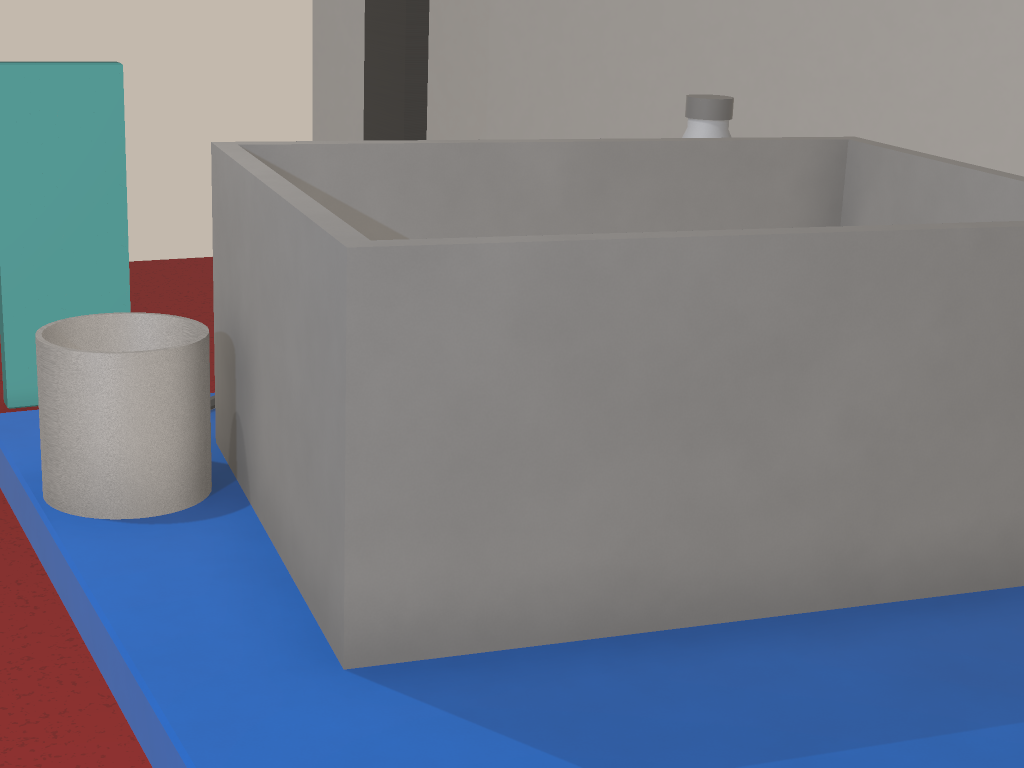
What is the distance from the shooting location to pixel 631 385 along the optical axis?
0.637 m

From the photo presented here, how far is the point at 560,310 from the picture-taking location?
61.7 cm

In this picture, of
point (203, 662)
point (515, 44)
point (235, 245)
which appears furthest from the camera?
point (515, 44)

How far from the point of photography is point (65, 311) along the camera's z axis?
12.143 feet

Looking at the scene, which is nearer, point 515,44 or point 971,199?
point 971,199

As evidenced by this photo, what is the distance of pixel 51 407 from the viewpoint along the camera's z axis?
0.772m

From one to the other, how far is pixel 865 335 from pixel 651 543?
0.126m

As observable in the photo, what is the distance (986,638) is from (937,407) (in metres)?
0.101

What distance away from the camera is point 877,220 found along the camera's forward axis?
94.6cm

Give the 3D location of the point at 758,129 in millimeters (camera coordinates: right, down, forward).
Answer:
(738, -762, 4731)

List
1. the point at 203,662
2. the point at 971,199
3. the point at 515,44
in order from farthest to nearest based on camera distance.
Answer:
the point at 515,44
the point at 971,199
the point at 203,662

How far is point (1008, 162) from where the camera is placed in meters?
4.160

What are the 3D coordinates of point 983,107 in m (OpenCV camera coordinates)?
(1.249, -0.733, 4.187)

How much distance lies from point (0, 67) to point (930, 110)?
241.0 centimetres

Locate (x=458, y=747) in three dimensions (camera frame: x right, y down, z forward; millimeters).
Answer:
(-19, 131, 570)

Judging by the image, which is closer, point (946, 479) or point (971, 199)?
point (946, 479)

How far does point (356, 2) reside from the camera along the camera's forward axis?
5.997 m

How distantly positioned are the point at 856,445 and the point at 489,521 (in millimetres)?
168

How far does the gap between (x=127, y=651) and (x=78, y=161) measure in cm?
316.6

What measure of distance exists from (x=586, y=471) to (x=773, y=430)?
0.085m

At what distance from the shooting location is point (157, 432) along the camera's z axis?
2.530 ft

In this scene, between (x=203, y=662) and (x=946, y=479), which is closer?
(x=203, y=662)

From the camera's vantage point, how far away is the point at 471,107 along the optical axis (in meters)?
5.628
